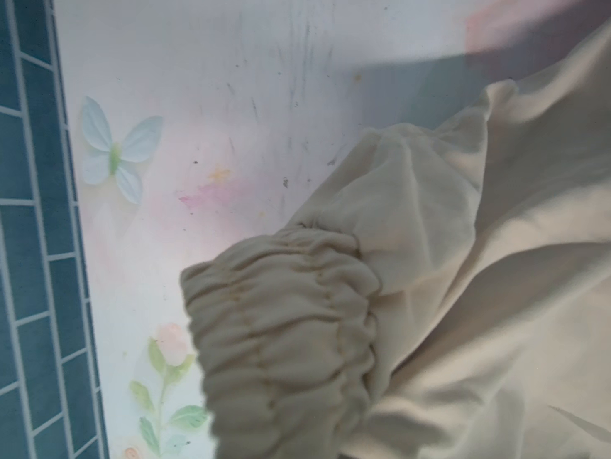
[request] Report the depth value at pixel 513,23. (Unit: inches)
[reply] 8
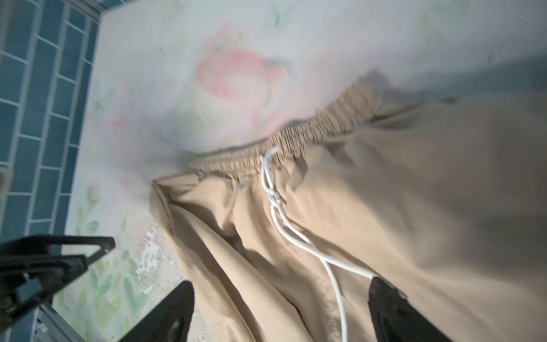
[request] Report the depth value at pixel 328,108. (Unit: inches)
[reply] 9
